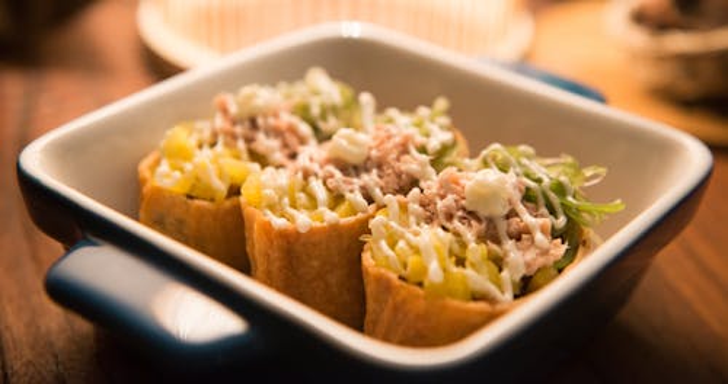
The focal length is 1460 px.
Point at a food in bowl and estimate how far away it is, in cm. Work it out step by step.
Position in the image: (372, 208)
Endpoints: (144, 165), (590, 248)
Size in pixels = √((590 − 144)² + (248 − 165)²) = 454 px
Physical size ≈ 13.6 cm
Distance = focal length × physical size ÷ size in pixels = 1460 × 13.6 ÷ 454 = 43.7 cm
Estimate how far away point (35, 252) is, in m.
0.501
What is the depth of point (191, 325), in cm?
36.0
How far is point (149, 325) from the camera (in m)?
0.362
